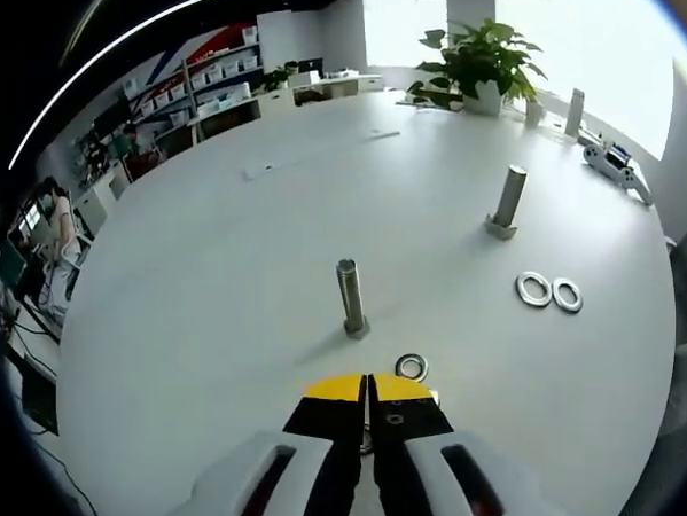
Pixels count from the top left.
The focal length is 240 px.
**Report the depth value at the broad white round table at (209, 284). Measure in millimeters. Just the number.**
188

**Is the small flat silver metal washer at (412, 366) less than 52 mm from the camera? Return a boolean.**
False

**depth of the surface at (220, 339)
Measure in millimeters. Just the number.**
149

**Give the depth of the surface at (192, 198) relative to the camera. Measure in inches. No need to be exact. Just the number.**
13

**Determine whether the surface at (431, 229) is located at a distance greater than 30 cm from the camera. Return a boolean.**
False

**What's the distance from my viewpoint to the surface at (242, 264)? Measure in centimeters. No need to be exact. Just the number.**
20

